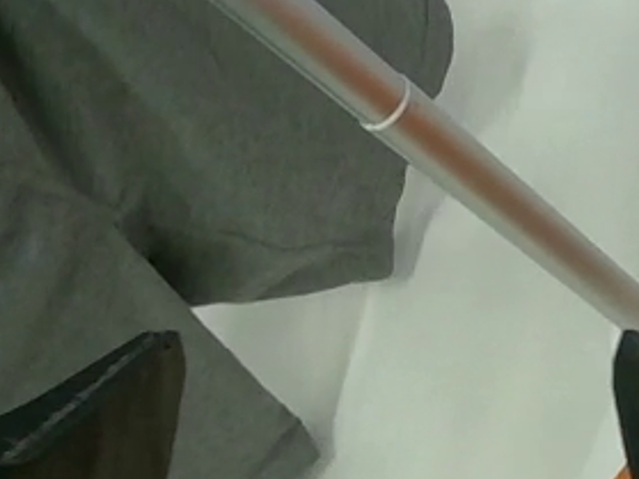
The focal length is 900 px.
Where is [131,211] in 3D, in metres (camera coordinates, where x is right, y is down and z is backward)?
(-0.098, -0.015, -0.485)

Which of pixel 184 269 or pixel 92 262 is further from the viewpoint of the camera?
pixel 184 269

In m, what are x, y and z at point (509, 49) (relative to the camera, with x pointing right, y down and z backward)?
(0.143, -0.143, -0.661)

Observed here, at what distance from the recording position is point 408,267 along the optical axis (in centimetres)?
63.2

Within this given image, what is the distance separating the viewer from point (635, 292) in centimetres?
42.3

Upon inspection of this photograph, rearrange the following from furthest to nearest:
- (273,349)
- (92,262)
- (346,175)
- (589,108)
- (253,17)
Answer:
(273,349) → (589,108) → (346,175) → (92,262) → (253,17)

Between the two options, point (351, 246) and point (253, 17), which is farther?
point (351, 246)

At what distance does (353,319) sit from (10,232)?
280 millimetres

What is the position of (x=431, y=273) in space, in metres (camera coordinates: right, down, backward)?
(0.078, 0.024, -0.615)

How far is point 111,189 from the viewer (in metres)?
0.47

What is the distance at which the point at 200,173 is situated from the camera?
49.6cm

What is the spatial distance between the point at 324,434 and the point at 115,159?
0.831 feet

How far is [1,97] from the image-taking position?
411 mm

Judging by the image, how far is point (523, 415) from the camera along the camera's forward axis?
0.52 m

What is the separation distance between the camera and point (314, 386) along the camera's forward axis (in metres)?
0.64

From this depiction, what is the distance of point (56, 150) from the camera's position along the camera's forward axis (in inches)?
17.62

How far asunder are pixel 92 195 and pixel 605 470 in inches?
11.84

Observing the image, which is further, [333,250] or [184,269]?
[333,250]

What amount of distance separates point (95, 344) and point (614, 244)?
0.30 metres

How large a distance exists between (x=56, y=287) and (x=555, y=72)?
1.208ft

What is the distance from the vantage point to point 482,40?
2.246 feet

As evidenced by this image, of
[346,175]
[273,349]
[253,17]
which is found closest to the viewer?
[253,17]

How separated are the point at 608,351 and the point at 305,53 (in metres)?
0.30
